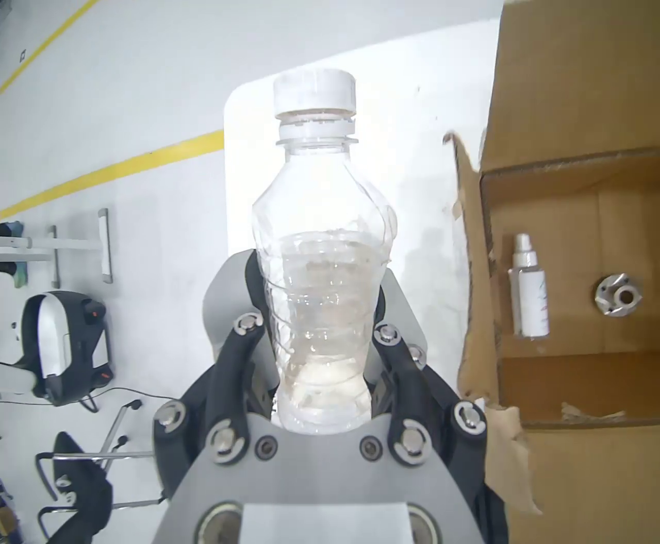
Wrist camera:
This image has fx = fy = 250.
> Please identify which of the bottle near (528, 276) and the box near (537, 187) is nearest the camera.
the box
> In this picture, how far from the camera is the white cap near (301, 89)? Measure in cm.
8.1 cm
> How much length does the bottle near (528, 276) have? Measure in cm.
13.8 cm
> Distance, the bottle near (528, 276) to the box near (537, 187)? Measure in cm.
11.4 cm
